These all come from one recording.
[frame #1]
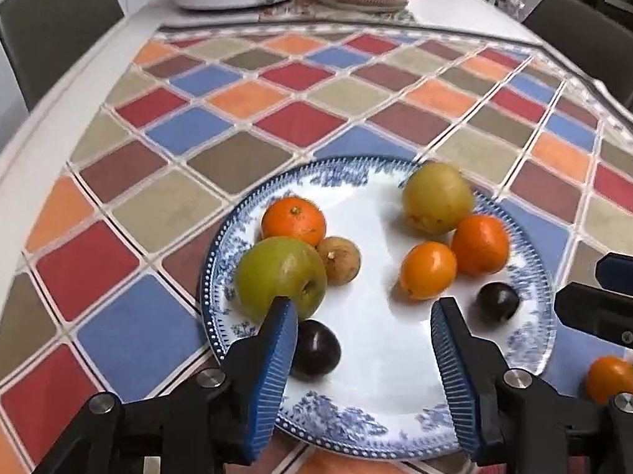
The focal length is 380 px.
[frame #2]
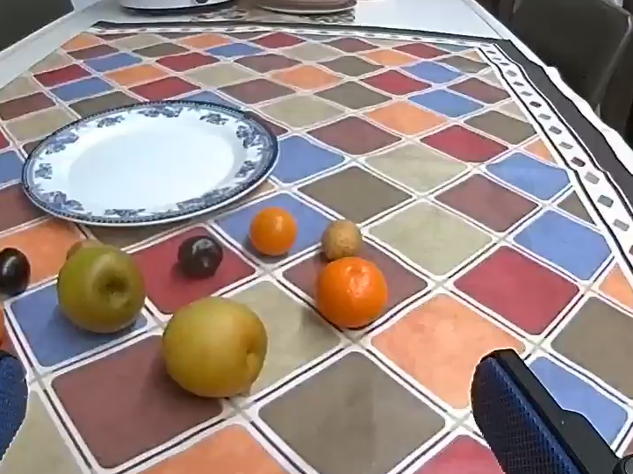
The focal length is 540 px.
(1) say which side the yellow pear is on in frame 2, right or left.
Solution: left
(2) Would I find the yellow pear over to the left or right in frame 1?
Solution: right
